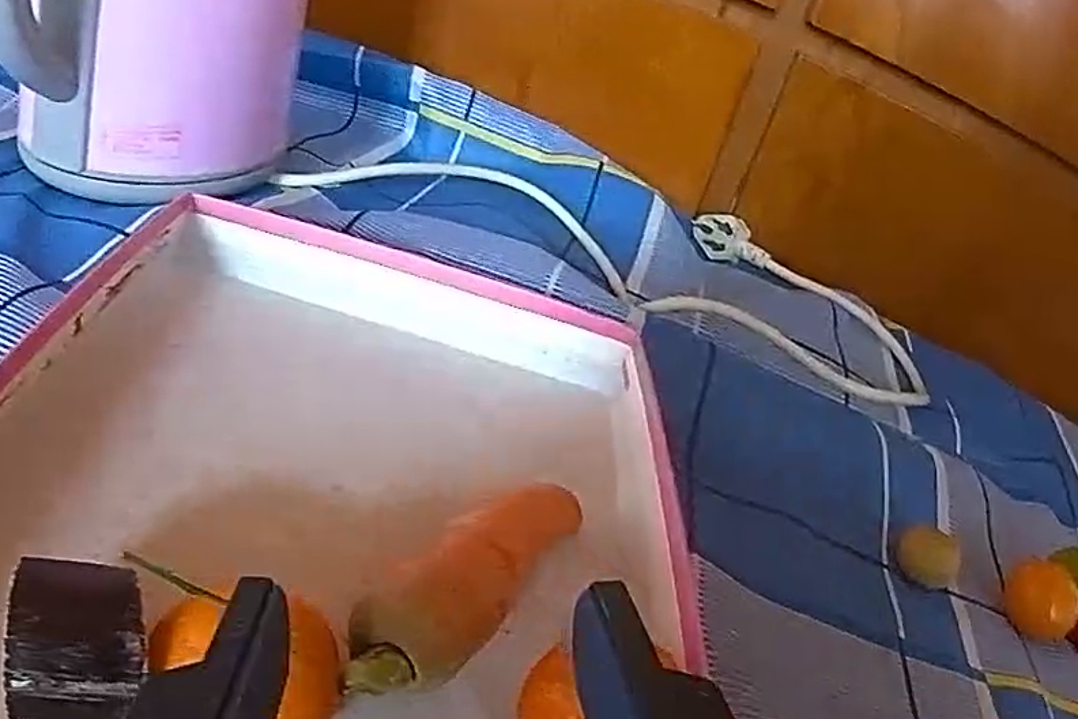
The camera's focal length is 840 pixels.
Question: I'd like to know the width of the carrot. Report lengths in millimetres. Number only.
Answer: 24

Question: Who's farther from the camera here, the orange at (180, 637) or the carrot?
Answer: carrot

